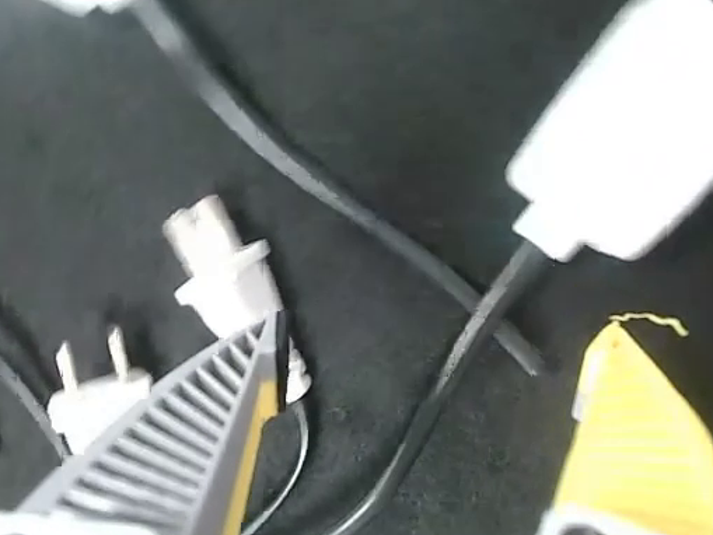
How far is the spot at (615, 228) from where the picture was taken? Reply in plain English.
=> The distance from the camera to the spot at (615, 228) is 13.7 cm.
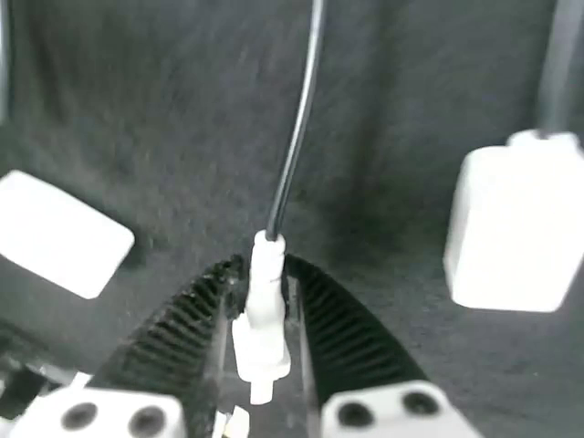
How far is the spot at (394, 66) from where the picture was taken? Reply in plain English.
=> The distance from the camera to the spot at (394, 66) is 10.9 cm.
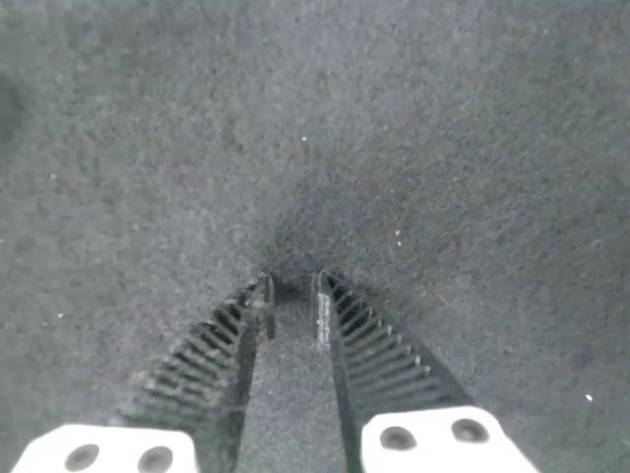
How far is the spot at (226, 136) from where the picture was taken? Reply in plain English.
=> The distance from the camera to the spot at (226, 136) is 11.0 cm.
